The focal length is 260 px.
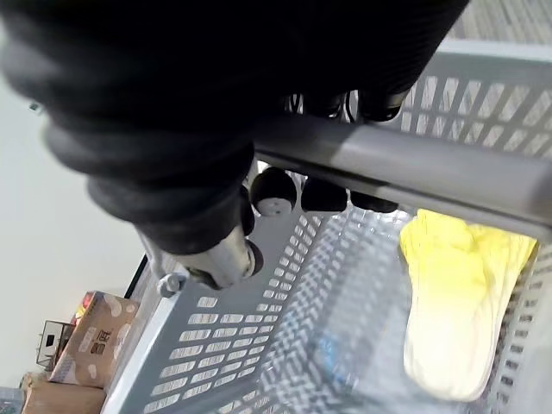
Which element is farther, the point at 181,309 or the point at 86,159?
the point at 181,309

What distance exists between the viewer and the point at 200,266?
0.09m

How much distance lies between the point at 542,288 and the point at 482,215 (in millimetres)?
196

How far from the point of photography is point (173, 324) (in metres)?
0.19

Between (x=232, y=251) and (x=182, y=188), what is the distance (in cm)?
3.3

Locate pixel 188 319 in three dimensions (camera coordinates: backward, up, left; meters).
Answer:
(-0.205, -0.081, 0.064)

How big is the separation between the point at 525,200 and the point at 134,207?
0.10 meters

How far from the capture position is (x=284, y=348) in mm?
332

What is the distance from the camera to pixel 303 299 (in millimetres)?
342

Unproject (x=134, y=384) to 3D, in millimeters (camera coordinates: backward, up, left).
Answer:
(-180, -117, 93)

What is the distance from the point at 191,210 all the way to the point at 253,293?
224 millimetres

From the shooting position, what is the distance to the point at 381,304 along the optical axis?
299 mm

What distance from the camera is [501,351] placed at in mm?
221

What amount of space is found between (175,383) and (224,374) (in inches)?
2.78

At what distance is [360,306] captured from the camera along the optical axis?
0.31 metres

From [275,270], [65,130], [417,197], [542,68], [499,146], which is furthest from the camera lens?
[275,270]

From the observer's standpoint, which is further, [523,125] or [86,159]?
[523,125]

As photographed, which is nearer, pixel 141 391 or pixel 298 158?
pixel 298 158

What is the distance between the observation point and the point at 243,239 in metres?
0.09

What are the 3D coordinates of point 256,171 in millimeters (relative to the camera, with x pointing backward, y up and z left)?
(-113, 20, 5)

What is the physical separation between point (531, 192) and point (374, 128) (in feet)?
0.13

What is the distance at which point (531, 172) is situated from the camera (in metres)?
0.06

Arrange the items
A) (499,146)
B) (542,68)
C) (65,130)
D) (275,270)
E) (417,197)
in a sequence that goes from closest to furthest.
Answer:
(65,130)
(417,197)
(542,68)
(499,146)
(275,270)
